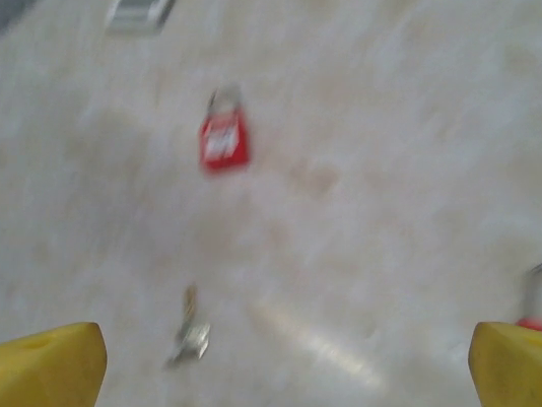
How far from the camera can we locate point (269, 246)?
1.015 feet

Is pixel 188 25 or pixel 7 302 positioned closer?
pixel 7 302

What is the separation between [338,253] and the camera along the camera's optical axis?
29.2cm

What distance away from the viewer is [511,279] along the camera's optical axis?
0.828ft

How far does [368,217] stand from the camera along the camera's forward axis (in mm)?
297

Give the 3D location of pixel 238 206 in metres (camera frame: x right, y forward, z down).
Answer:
(-0.027, 0.332, 0.002)

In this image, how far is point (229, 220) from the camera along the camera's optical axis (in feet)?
1.078

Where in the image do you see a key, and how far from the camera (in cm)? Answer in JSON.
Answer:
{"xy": [190, 328], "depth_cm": 30.0}

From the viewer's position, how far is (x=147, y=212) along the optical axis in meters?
0.355

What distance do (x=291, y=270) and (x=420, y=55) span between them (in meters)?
0.222

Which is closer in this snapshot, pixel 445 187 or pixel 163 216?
pixel 445 187

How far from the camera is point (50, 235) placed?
1.229 ft

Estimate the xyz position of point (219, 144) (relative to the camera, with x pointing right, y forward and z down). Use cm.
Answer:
(-4.3, 33.9, -5.0)

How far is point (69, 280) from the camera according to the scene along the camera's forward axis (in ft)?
1.139

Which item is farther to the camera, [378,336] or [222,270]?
[222,270]

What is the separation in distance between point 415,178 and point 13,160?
40.9 centimetres

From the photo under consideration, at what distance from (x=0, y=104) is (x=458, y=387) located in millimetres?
552

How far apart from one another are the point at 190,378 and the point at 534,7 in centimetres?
41.4
